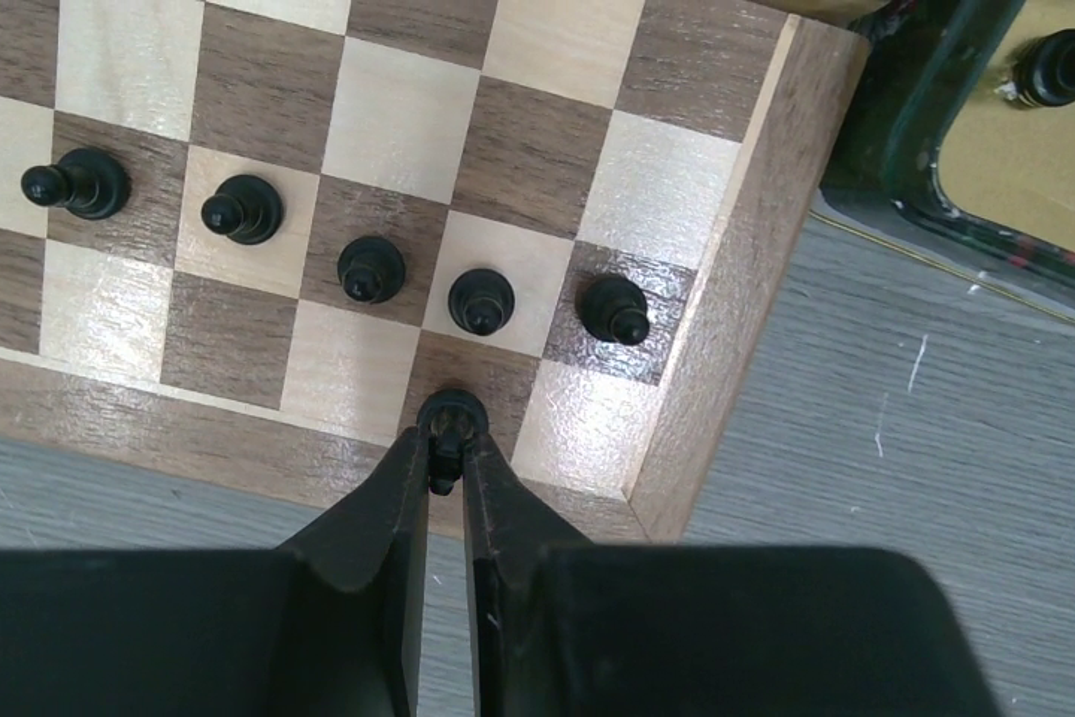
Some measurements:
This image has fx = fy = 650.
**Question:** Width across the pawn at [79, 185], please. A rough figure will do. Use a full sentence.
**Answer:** Width-wise, the pawn at [79, 185] comes in at 2 centimetres.

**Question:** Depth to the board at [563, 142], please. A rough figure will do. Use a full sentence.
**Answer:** In camera coordinates, the board at [563, 142] has a depth of 15 centimetres.

